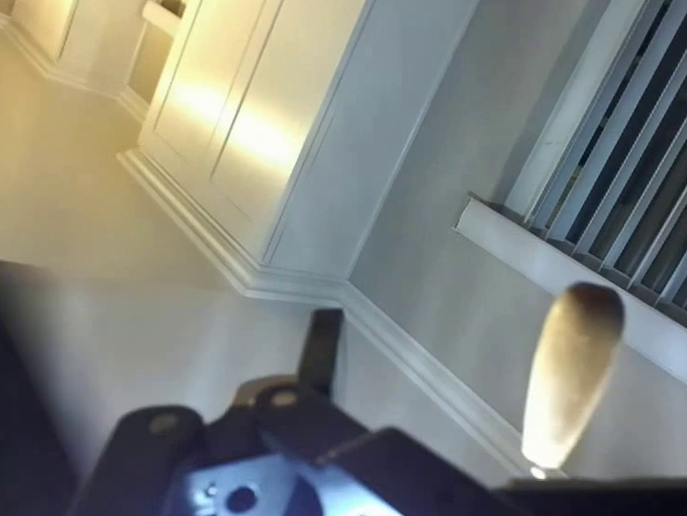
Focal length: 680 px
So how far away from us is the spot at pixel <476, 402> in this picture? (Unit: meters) 1.676 meters
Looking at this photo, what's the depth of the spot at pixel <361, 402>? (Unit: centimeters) 162.9 centimeters
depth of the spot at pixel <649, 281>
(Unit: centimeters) 146.5 centimeters
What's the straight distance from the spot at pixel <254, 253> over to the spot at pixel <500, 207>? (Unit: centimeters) 68.3 centimeters
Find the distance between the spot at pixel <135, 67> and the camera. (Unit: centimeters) 330.2 centimeters
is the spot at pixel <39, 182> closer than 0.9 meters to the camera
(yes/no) no
